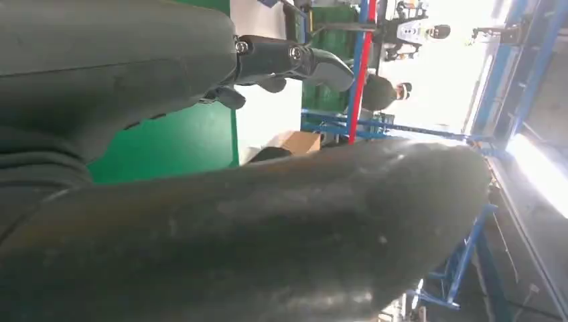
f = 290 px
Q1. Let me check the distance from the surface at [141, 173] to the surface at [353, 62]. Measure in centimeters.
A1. About 217.6 cm

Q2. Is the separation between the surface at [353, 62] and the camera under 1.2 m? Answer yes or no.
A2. No

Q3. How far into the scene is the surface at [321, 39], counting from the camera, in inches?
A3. About 90.3 in

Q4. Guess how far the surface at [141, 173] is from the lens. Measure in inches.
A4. About 21.1 in

